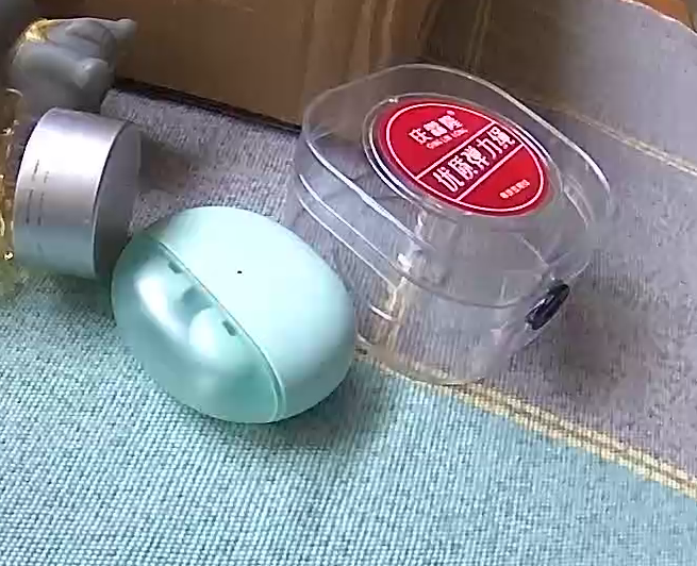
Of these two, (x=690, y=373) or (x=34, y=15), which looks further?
(x=690, y=373)

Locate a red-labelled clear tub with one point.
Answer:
(455, 214)

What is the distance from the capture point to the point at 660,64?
0.37 meters

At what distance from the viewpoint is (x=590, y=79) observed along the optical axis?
33.2cm

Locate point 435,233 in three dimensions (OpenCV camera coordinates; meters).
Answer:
(0.020, -0.011, 0.177)

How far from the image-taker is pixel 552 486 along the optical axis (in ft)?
0.60

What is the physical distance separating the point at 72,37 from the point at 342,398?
0.383 ft

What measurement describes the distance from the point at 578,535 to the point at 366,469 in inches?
2.13

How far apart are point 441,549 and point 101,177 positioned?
0.355 feet

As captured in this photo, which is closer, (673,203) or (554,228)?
(554,228)

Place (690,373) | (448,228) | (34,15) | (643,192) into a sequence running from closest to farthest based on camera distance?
(448,228), (34,15), (690,373), (643,192)

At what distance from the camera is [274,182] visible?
9.18 inches

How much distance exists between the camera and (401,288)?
0.605 feet

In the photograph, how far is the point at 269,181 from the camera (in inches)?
9.20

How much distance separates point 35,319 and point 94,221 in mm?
34

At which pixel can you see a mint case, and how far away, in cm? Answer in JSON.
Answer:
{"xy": [232, 315], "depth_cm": 16.6}

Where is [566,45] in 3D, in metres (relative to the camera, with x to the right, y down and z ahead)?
(0.106, -0.111, 0.351)

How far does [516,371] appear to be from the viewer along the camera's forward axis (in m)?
0.20

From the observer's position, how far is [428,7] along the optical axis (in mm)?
240
